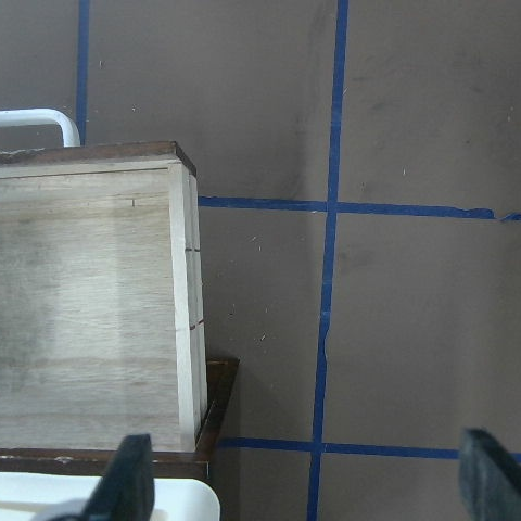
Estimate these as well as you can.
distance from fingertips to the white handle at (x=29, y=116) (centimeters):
29.4
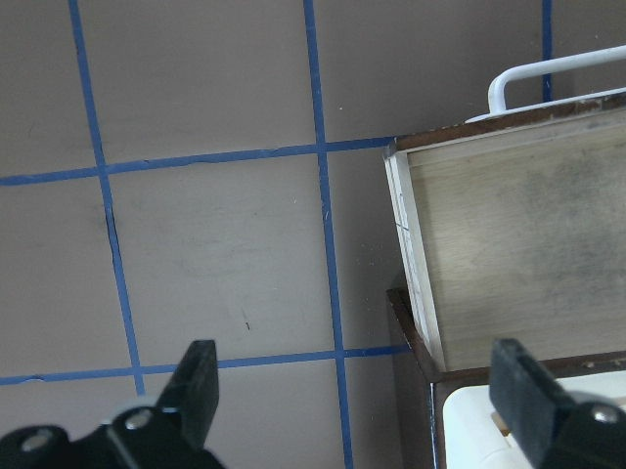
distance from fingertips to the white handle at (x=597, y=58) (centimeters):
30.9
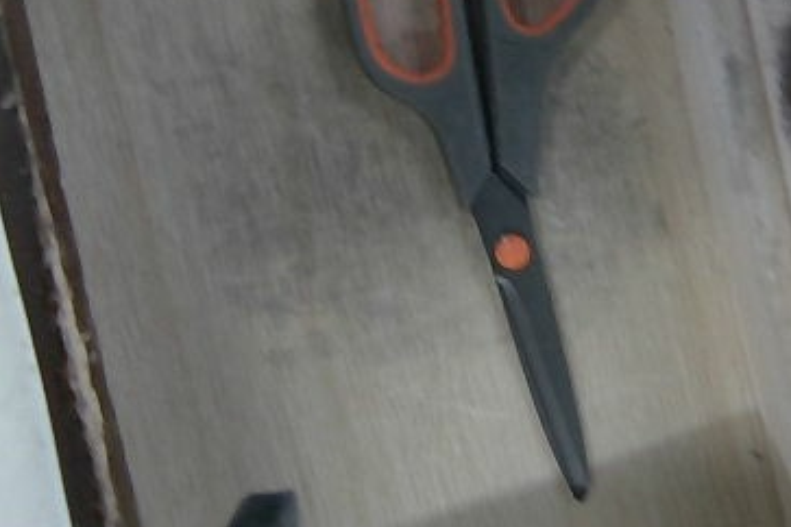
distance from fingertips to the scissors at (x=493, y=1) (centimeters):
15.6
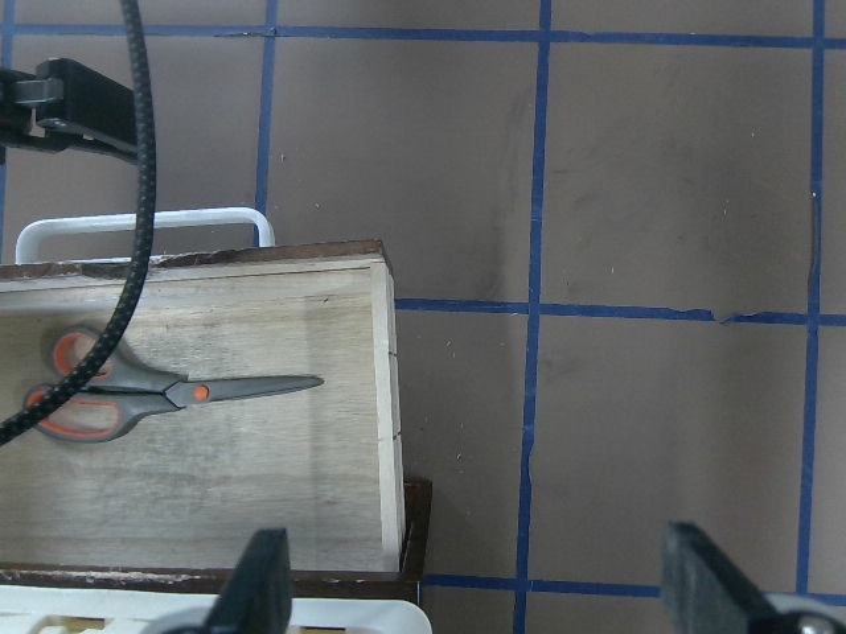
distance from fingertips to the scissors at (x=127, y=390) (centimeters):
33.4
